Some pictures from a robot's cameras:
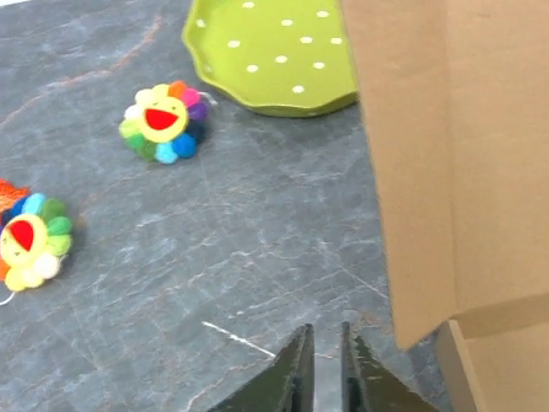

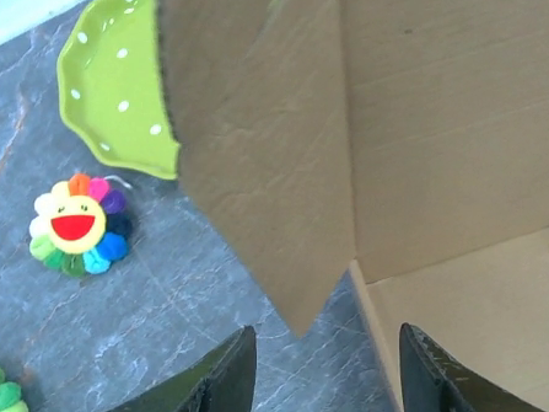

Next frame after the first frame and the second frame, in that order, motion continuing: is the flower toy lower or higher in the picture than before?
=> lower
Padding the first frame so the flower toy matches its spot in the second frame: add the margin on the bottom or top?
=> top
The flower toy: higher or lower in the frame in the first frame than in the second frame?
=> higher
